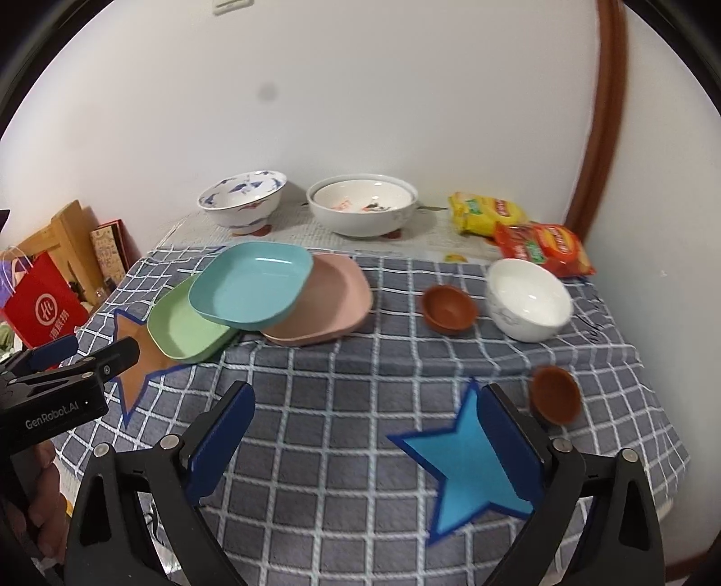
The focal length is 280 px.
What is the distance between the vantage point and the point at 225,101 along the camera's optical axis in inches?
16.18

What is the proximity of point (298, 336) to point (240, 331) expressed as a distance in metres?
0.078

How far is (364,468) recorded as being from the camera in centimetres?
21.5

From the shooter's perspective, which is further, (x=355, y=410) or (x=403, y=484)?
(x=355, y=410)

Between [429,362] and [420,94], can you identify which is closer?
[429,362]

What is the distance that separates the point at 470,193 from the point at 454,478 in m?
0.564

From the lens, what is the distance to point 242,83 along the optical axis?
387 millimetres

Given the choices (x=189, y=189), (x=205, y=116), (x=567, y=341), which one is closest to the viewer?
(x=567, y=341)

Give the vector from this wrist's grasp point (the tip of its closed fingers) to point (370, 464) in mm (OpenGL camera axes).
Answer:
(3, -103, -89)

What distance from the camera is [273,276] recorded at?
1.122ft

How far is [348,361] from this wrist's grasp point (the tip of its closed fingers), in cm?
14.8

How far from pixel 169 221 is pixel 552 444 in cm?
85.0

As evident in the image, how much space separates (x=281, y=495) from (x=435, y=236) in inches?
18.18

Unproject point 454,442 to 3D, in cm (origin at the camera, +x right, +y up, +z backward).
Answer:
(8.4, -12.8, -23.2)

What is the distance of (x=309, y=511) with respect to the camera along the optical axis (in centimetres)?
18.4

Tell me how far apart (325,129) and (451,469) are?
59.2 centimetres

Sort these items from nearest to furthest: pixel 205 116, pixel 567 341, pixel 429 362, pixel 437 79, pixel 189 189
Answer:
pixel 429 362 → pixel 567 341 → pixel 437 79 → pixel 205 116 → pixel 189 189

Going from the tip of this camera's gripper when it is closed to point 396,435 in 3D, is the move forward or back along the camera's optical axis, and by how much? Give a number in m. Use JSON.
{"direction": "forward", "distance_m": 0.110}

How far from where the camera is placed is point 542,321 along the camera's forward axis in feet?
1.039

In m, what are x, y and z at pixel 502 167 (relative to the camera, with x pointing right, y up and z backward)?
(0.304, 0.311, -0.509)

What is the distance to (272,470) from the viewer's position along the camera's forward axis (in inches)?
8.23

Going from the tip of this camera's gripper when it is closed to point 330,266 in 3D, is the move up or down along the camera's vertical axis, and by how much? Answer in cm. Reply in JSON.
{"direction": "up", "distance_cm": 9.3}

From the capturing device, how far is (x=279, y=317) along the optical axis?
270mm

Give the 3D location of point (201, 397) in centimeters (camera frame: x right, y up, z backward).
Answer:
(-17.4, -9.6, -24.6)

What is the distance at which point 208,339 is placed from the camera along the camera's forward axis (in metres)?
0.303

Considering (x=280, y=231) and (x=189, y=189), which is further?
(x=189, y=189)

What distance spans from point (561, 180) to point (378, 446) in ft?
2.286
